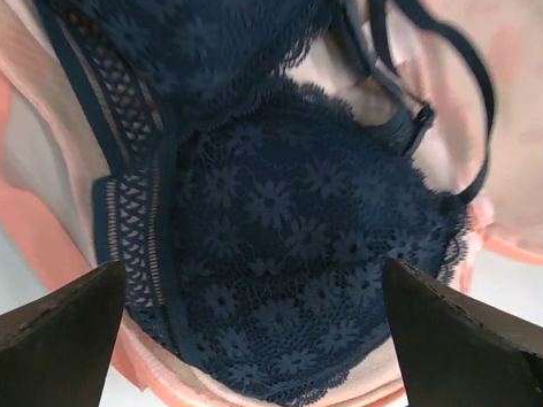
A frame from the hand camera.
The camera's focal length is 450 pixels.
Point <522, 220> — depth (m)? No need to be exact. ~0.25 m
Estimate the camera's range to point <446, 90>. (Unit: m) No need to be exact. ~0.21 m
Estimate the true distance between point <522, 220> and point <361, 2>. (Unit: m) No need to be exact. ~0.15 m
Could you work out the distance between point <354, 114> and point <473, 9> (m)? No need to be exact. ~0.08 m
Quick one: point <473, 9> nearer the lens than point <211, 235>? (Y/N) N
